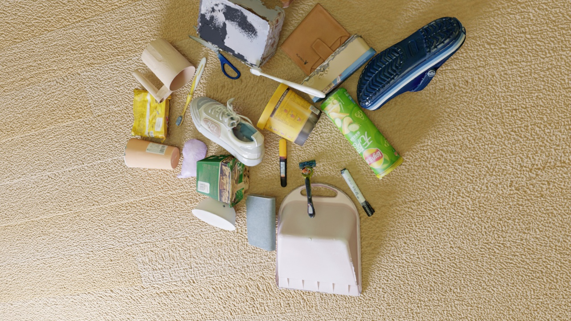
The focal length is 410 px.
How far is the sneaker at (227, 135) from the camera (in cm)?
95.1
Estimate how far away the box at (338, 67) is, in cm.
89.8
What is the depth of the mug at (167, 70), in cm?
100.1
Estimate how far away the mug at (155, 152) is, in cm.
106.3
